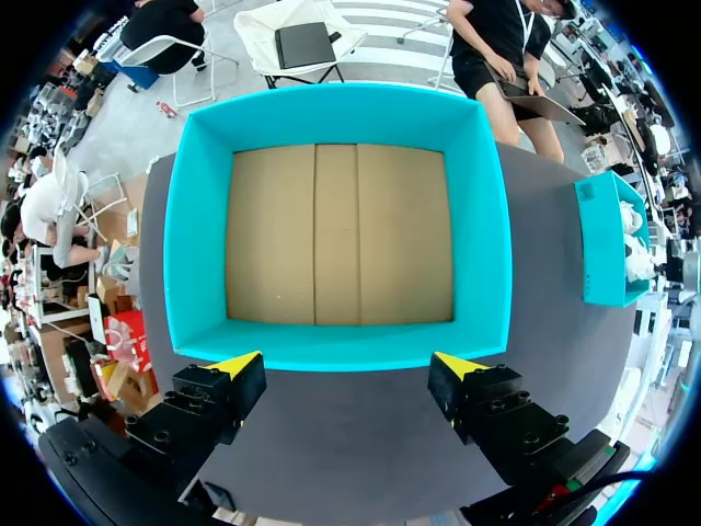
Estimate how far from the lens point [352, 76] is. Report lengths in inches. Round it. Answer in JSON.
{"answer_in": 44}
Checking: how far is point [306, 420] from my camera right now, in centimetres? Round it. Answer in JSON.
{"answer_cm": 34}
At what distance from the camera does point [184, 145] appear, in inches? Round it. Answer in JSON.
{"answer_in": 8}
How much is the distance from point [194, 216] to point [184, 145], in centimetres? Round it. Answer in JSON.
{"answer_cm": 9}
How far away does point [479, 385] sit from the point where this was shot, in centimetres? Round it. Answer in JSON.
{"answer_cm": 6}
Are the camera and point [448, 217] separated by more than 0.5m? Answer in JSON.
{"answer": false}
